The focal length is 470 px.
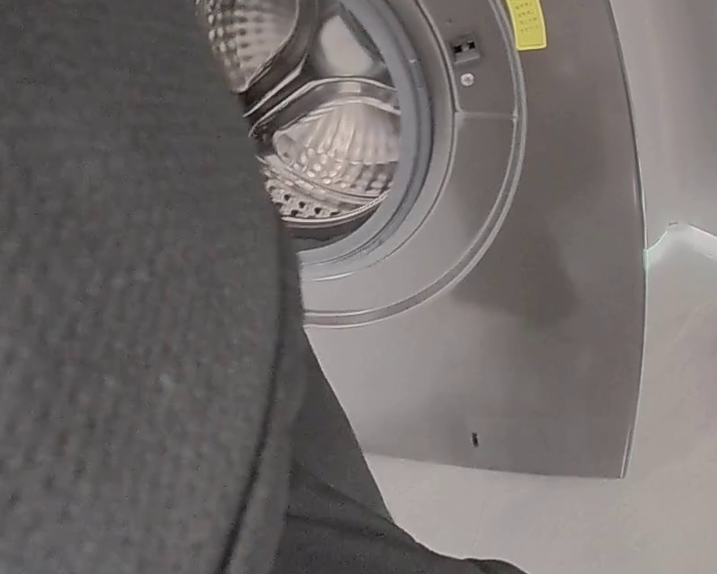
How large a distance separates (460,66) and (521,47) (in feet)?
0.15

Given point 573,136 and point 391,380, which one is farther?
point 391,380

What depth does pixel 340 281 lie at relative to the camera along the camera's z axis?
479 mm

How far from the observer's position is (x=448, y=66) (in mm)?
325

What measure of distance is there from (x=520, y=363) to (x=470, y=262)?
0.11 metres

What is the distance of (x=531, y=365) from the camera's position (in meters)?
0.45

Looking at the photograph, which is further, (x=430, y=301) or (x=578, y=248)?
(x=430, y=301)

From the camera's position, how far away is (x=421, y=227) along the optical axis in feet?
1.35

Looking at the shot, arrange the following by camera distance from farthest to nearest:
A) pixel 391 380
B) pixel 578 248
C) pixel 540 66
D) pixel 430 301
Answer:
pixel 391 380 > pixel 430 301 > pixel 578 248 > pixel 540 66

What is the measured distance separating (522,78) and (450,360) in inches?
10.40

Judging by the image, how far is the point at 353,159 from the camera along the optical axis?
2.260 ft

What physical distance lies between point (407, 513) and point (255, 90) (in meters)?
0.63

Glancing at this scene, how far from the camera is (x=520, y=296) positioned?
41.1cm

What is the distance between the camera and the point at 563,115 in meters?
0.32

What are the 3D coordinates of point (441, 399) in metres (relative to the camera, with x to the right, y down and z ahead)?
(0.090, 0.115, 0.515)

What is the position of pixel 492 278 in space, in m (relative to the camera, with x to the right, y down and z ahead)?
(0.111, -0.006, 0.410)

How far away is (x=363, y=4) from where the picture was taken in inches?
12.14
